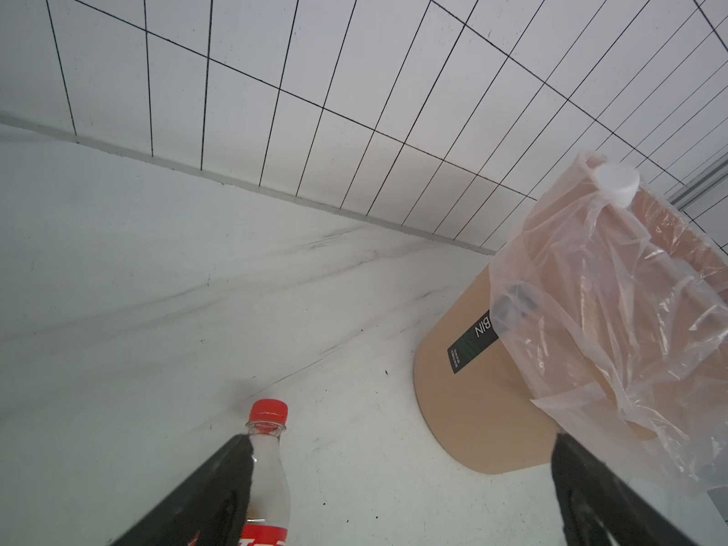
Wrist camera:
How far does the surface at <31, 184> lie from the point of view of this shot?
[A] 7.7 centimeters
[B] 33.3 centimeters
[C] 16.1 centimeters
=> B
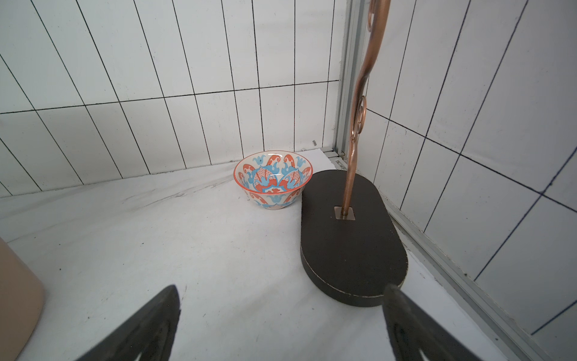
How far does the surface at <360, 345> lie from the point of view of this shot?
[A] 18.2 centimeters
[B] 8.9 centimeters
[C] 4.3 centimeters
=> A
